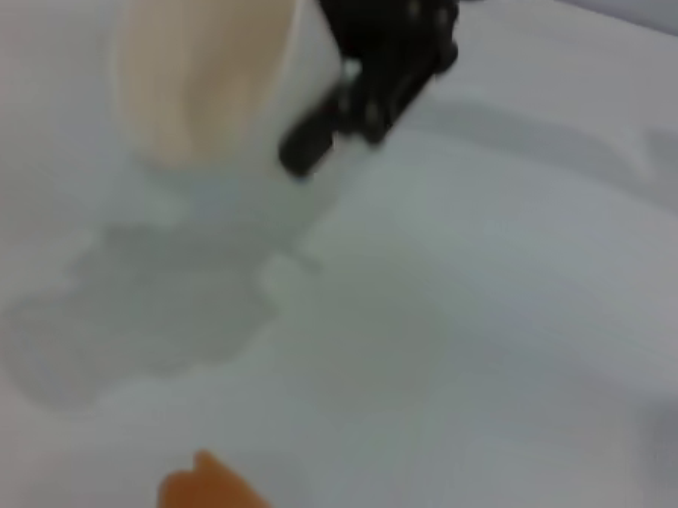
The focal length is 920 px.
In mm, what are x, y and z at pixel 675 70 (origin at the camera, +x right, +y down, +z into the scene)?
(278, -152, 803)

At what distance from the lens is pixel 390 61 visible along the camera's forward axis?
0.374 meters

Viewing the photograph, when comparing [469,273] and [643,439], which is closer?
[643,439]

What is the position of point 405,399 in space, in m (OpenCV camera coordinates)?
(0.030, 0.065, 0.411)

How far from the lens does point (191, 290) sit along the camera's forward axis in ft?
1.430

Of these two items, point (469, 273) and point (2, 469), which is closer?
point (2, 469)

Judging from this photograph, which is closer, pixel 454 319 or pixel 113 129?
pixel 454 319

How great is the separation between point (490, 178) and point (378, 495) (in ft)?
0.906

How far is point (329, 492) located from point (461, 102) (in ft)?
1.229

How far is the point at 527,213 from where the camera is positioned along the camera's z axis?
56.4 cm

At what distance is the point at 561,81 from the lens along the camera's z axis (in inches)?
28.83

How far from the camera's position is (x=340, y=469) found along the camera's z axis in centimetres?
37.0

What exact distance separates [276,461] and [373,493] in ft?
0.133

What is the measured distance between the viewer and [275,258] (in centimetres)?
47.1

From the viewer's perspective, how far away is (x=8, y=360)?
1.226 ft

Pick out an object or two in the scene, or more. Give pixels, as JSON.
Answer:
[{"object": "cup", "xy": [208, 44]}]

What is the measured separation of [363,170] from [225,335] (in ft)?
0.594

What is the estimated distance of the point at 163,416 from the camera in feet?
1.213
